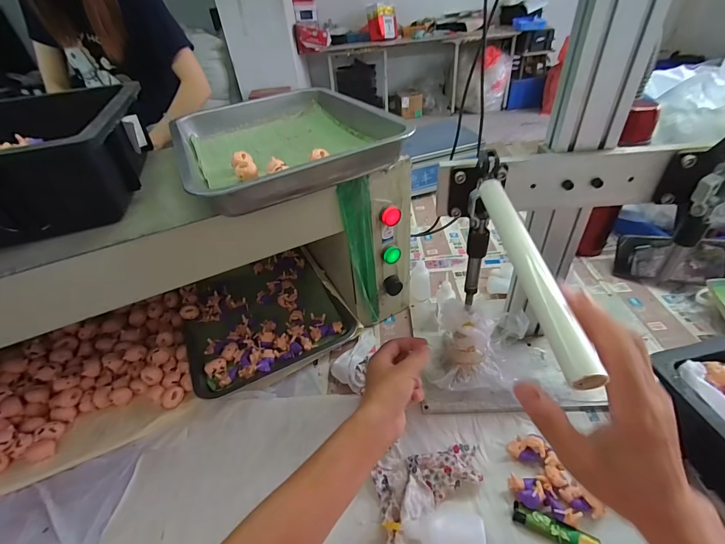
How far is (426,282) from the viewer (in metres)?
0.609

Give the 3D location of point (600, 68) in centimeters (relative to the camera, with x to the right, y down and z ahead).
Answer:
(21.4, -18.4, 30.5)

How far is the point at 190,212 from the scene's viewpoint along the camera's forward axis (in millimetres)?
380

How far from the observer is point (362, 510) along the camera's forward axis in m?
0.380

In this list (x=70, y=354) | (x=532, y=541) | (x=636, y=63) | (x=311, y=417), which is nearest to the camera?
(x=636, y=63)

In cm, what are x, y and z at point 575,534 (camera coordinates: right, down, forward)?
(21.8, 26.7, 34.5)

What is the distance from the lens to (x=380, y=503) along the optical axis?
0.387 m

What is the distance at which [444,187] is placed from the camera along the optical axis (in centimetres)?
36.9

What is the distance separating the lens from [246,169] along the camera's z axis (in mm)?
408

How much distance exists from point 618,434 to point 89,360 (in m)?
0.656

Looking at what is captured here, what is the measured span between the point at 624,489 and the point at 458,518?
19.7cm

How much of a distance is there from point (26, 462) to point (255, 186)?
487 mm

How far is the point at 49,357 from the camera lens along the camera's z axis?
51.0 cm

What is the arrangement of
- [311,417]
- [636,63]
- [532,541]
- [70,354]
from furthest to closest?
[70,354] > [311,417] > [532,541] > [636,63]

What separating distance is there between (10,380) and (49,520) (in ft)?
0.705

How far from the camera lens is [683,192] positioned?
0.347 meters

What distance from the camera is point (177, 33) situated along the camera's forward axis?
0.930 metres

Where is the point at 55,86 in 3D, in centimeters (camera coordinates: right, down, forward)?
(-87.7, -52.9, 96.4)

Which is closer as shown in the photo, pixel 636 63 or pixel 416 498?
pixel 636 63

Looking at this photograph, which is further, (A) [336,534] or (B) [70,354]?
(B) [70,354]

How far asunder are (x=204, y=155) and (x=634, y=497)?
58.1cm

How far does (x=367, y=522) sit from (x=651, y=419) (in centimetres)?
30.4

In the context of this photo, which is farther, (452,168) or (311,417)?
(311,417)
